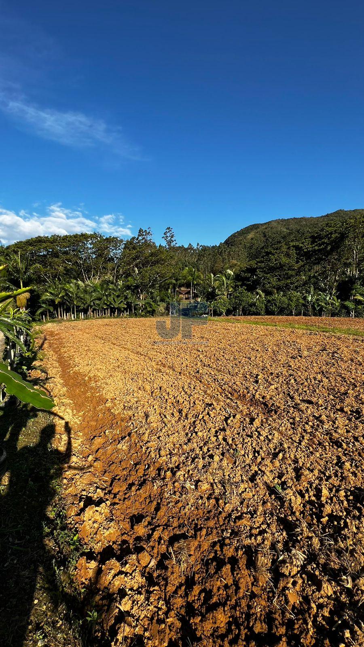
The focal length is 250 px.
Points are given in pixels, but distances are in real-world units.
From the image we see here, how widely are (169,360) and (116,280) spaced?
22.6 m

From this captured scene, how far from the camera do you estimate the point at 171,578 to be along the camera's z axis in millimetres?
2160

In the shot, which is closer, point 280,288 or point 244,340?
point 244,340

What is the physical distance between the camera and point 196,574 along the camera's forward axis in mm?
2195

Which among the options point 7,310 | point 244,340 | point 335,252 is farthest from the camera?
point 335,252

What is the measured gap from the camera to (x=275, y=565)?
2.24 meters

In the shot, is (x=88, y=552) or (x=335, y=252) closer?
(x=88, y=552)

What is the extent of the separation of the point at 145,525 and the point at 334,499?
2.14 meters

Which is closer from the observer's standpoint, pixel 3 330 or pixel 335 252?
pixel 3 330

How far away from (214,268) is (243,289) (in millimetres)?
28674

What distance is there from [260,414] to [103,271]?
27.8 meters

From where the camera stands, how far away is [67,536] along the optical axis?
2.48 m

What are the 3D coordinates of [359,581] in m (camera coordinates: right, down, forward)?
(1.48, 2.15, 2.06)

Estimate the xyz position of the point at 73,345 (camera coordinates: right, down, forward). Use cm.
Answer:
(-466, 94, 1058)

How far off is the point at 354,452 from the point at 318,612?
2166 mm

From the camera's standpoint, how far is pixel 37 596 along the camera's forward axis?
1994mm

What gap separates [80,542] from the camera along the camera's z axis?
8.04 ft

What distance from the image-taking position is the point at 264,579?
7.00 feet

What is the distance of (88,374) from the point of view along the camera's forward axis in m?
6.76

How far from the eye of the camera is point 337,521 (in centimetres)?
259

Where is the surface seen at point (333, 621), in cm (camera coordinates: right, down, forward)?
(114, 224, 186)

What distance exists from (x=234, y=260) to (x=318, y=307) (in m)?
41.4

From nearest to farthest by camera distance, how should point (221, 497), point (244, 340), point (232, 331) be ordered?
point (221, 497) < point (244, 340) < point (232, 331)
